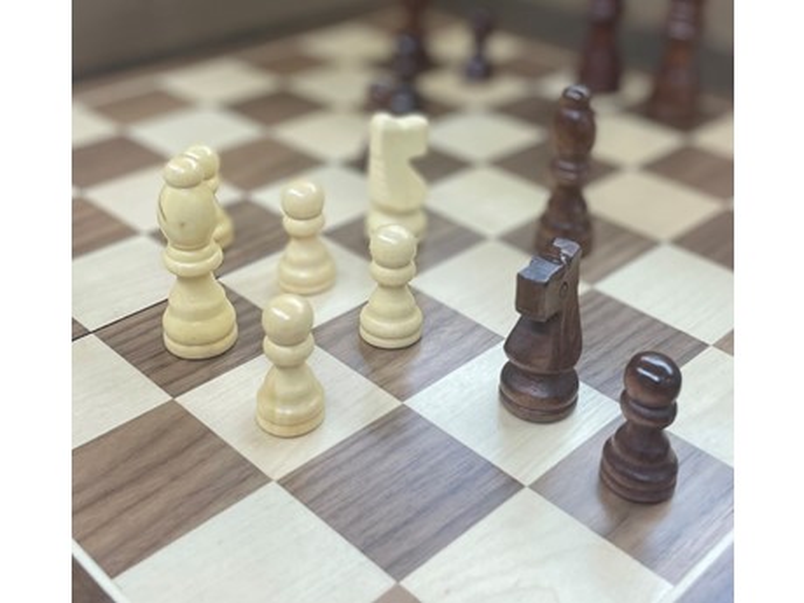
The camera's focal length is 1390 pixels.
A straight line from the pawn's round top at 652,380 to the surface at 399,332 would be 3.4 inches long.
The white chess piece at 193,266 sits 15.0 inches from the camera.
The pawn's round top at 652,380 has a depth from the camera of 13.4 inches.
Comparing the surface at 304,518 and the surface at 399,332, the more distant object is the surface at 399,332.
Looking through the camera, the surface at 343,505 is about 13.7 inches away.
